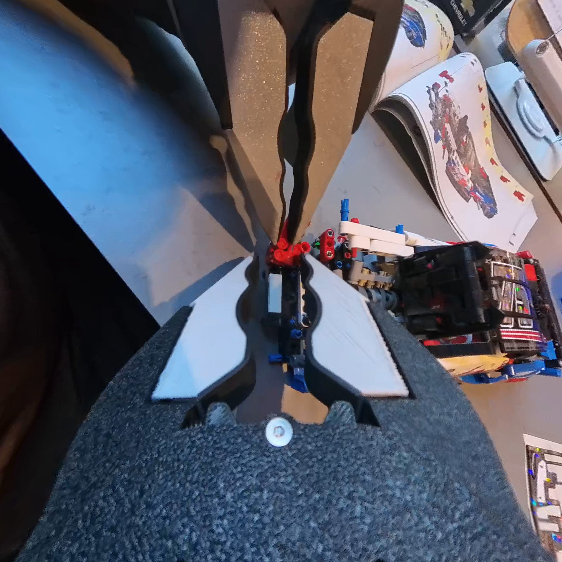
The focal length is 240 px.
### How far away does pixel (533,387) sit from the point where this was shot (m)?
The depth is 0.274 m.

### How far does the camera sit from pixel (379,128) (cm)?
I'd estimate 26.4 cm.

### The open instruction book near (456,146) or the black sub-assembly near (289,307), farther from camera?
The open instruction book is deeper.

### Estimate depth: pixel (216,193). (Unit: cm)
17.2 cm.

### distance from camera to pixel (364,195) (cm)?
It's 23.3 cm away.

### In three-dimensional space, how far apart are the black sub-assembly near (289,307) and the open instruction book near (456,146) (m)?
Best guess: 0.303 m.

